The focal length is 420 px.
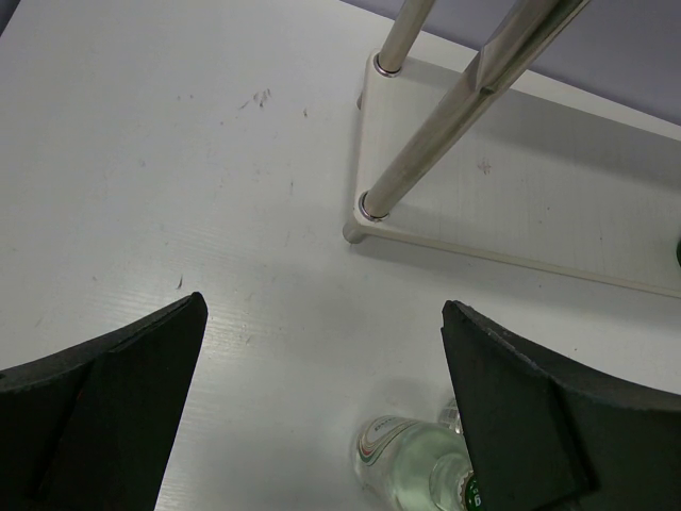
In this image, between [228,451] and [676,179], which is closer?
[228,451]

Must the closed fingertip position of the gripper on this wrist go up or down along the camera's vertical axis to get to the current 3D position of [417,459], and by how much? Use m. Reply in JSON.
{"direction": "down", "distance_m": 0.109}

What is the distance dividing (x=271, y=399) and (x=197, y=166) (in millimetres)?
229

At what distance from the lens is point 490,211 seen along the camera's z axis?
0.399 meters

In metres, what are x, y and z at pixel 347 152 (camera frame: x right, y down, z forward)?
(0.009, -0.113, 0.447)

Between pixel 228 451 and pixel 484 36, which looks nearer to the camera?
pixel 228 451

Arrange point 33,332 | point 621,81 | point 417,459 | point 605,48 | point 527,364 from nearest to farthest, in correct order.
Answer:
point 527,364
point 417,459
point 33,332
point 605,48
point 621,81

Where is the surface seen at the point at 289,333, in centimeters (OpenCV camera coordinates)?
(-4.5, 6.9, 38.1)

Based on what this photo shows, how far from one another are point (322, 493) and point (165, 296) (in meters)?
0.216

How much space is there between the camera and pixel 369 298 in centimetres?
41.0

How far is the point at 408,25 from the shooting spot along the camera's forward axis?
14.32 inches

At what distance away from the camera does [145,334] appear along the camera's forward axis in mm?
106

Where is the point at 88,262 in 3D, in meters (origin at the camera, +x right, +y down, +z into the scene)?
(-0.214, 0.004, 0.353)

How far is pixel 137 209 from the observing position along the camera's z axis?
0.375 meters

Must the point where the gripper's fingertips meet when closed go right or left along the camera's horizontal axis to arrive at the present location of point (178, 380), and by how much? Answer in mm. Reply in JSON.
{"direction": "left", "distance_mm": 43}

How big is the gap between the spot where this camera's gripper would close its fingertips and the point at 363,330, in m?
0.257

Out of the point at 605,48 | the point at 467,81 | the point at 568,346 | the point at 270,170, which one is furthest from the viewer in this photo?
the point at 605,48

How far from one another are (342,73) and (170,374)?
0.431 metres

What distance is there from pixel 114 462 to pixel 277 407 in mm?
281

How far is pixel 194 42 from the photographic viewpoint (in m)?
0.435

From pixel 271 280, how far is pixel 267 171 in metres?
0.111

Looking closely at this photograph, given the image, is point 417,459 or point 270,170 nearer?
point 417,459

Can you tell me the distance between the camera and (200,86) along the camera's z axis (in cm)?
42.3

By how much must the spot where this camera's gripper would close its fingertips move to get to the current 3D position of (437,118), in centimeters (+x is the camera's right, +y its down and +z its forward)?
(6.4, -10.0, 9.5)

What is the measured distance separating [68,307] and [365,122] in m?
0.302

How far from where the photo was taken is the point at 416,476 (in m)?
0.256

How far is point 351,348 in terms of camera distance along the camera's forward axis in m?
0.392
